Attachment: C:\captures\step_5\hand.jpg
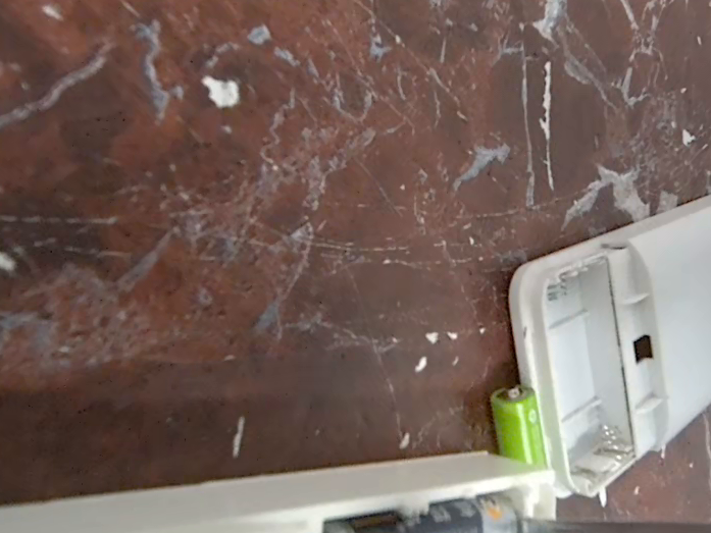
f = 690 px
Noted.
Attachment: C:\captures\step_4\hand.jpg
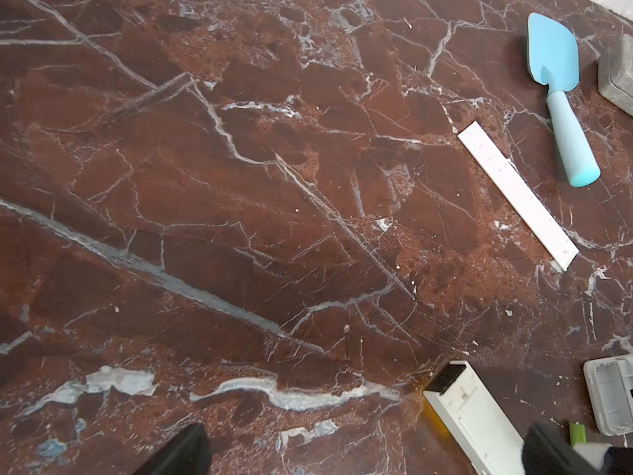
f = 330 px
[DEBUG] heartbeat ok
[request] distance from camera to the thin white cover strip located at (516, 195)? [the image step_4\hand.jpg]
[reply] ~28.1 centimeters
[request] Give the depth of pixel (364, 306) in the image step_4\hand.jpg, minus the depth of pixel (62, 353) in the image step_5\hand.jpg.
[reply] 12.2 centimeters
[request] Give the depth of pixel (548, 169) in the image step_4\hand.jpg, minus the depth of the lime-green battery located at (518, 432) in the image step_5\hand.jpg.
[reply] 14.9 centimeters
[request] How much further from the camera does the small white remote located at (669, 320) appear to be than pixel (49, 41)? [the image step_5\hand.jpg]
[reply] ~7.4 centimeters
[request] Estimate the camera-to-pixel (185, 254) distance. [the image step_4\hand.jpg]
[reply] ~21.6 centimeters
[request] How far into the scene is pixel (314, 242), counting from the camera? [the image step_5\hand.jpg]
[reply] ~12.9 centimeters
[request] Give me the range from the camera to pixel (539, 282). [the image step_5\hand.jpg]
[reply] ~15.8 centimeters
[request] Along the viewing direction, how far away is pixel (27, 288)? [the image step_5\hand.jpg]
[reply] ~10.0 centimeters
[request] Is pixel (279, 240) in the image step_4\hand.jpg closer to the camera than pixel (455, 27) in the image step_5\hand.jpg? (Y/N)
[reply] N
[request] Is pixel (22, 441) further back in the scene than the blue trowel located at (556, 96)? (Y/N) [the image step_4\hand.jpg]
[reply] N
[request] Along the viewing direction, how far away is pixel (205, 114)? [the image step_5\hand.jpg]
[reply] ~11.6 centimeters
